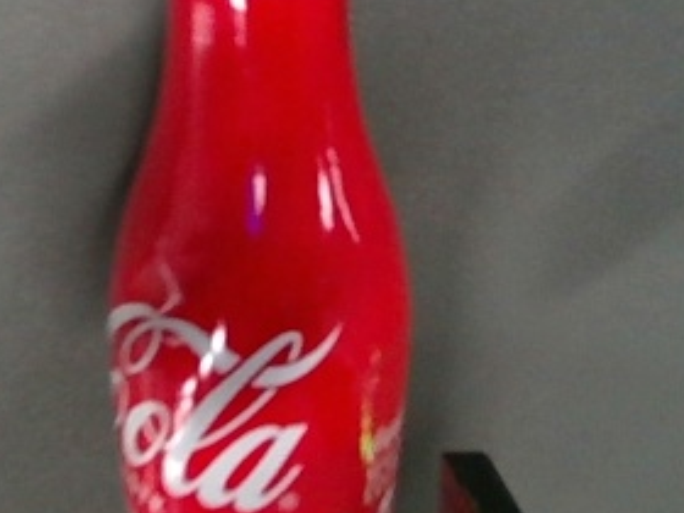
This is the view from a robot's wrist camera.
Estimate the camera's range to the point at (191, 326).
approx. 0.140 meters
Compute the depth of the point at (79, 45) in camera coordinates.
approx. 0.159 meters
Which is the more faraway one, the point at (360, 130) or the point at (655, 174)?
the point at (655, 174)
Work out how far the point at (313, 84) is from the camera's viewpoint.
approx. 0.138 meters
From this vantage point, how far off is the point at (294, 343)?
approx. 0.141 meters
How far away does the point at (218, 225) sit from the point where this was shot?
approx. 0.139 meters
